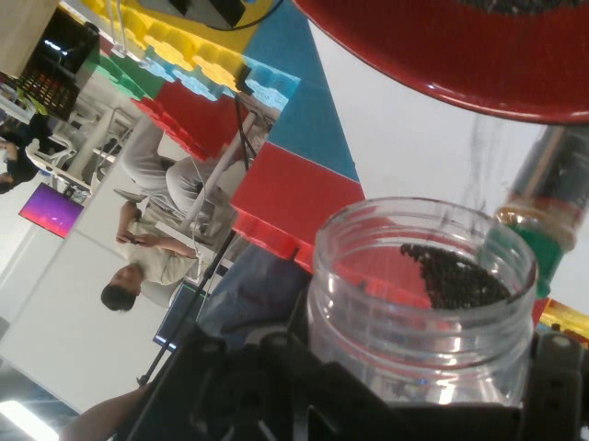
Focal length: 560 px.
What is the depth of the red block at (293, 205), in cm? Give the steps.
Physical size ≈ 18.9 cm
Opposite edges: (269, 251), (317, 164)
Size in pixels = √((317 - 269)² + (251 - 164)²) = 99 px
Depth = focal length · physical size / size in pixels = 560 · 18.9 / 99 = 106.9 cm
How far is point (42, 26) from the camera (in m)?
1.29
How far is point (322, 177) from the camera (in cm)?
104.4
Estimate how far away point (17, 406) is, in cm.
426.6
